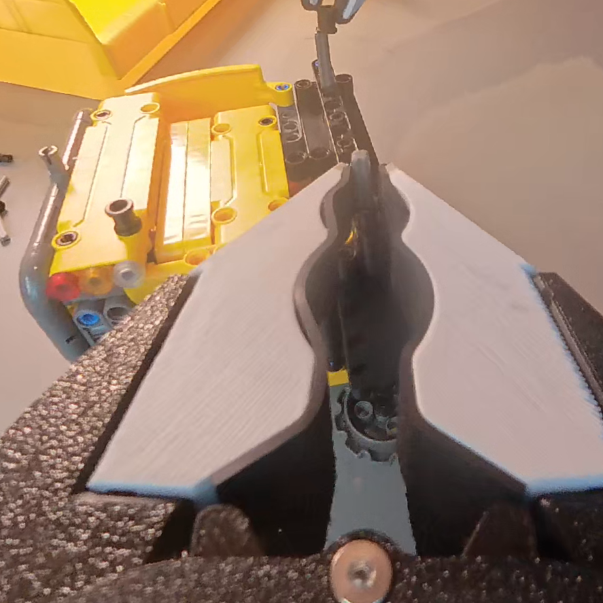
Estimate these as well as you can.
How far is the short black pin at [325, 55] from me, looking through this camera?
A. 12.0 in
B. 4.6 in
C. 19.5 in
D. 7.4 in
D.
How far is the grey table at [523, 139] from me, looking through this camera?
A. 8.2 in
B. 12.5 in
B.
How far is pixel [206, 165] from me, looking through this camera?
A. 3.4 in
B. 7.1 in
B.
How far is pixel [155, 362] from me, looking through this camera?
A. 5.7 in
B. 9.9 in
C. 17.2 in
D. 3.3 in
D.
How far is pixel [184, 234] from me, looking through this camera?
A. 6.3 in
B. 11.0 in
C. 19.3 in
A.
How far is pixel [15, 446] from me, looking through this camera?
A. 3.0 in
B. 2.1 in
A.
